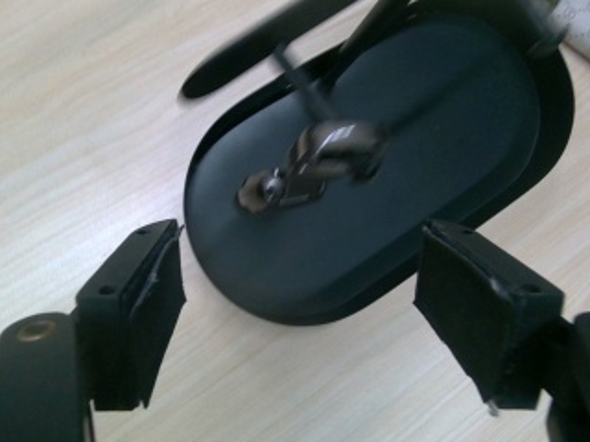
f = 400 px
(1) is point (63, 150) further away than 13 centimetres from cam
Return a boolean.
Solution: true
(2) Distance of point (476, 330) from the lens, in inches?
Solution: Point (476, 330) sits about 3 inches away.
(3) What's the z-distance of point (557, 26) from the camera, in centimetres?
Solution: Depth: 30 centimetres.
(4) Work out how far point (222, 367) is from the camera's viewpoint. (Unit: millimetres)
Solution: Maybe 260 millimetres.
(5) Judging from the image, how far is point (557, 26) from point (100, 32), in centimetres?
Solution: roughly 32 centimetres
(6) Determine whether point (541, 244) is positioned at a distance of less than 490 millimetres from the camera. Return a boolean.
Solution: true
